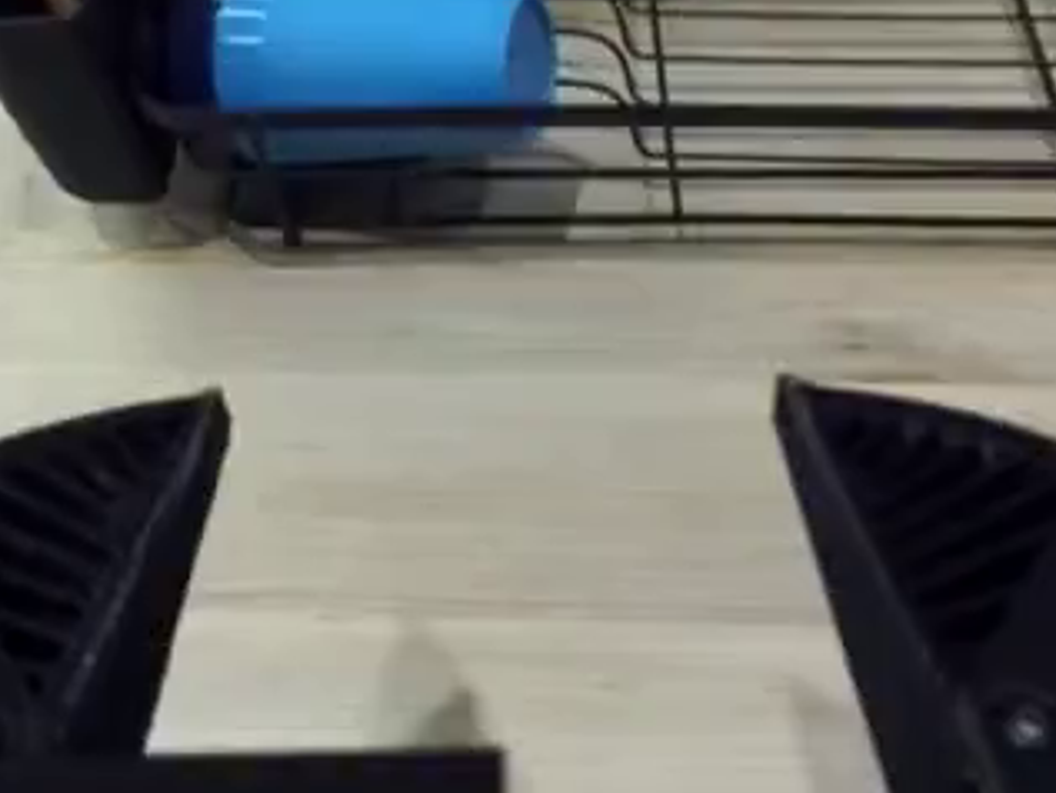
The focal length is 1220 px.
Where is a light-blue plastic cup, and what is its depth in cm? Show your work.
Location: (324, 34)
Edge pixels: (191, 61), (554, 61)
Size in pixels = 554 − 191 = 363 px
Actual size ≈ 12.4 cm
Distance from the camera = focal length × actual size / size in pixels = 1220 × 12.4 / 363 = 41.7 cm
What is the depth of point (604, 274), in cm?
47.1
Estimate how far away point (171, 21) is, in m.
0.422
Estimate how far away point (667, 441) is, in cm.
43.2
